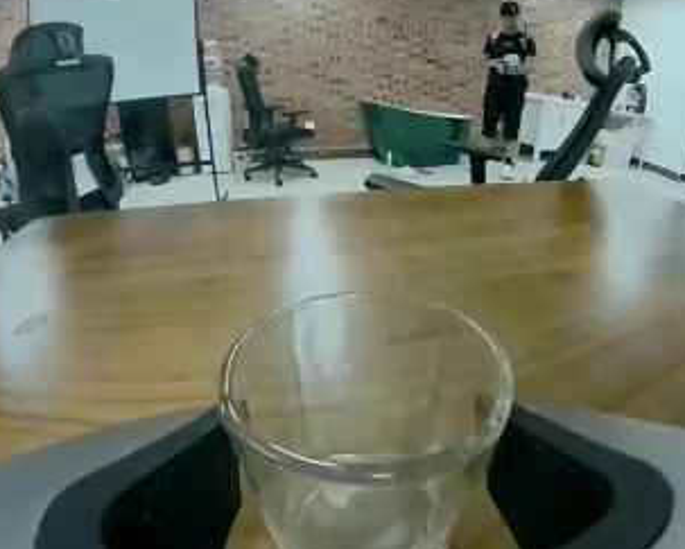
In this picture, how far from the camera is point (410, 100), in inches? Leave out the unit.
141.4
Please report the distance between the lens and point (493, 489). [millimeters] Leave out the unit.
101
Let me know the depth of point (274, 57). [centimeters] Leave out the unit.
312.8
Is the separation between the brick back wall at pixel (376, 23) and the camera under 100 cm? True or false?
False
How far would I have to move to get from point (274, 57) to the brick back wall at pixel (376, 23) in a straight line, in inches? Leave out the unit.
46.9
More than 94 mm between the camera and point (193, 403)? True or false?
True
